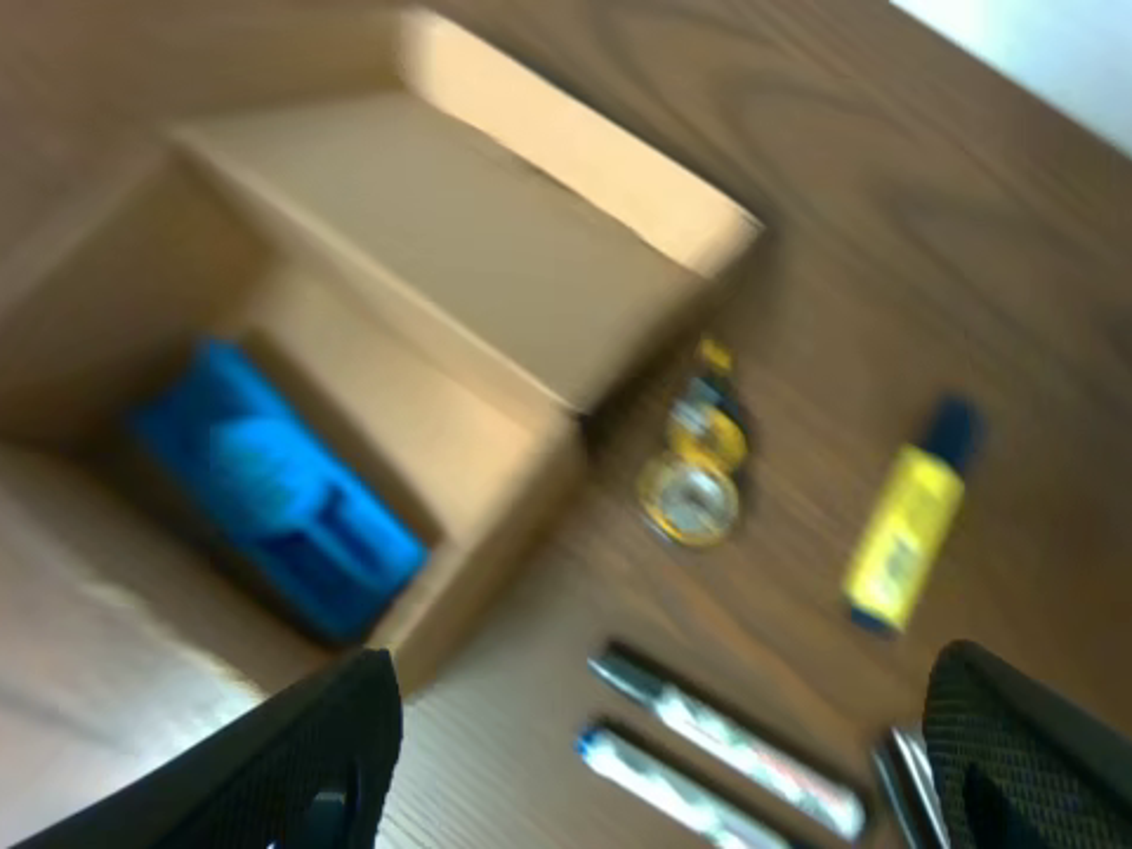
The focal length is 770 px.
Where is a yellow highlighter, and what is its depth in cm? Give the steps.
Location: (902, 538)
Edge pixels: (864, 626), (963, 399)
Size in the image = sqrt((963 - 864)**2 + (626 - 399)**2) = 248 px
True size ~ 11.8 cm
Distance from the camera = focal length * true size / size in the image = 770 * 11.8 / 248 = 36.6 cm
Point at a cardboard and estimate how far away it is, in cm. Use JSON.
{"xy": [444, 248], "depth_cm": 30.4}
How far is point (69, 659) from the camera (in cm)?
33.7
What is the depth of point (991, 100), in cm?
42.2
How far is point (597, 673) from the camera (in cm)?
34.3
